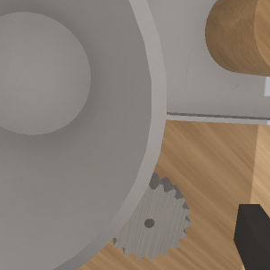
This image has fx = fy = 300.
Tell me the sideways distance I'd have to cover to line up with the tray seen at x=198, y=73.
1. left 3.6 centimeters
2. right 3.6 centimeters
2
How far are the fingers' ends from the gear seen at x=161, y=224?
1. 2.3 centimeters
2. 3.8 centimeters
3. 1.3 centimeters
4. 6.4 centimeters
2
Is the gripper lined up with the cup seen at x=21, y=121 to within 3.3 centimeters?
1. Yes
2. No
2
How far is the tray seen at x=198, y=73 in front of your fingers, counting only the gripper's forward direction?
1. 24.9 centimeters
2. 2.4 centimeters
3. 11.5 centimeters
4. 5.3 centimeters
4
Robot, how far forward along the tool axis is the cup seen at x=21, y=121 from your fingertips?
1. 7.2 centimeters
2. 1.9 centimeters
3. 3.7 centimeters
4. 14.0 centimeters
3
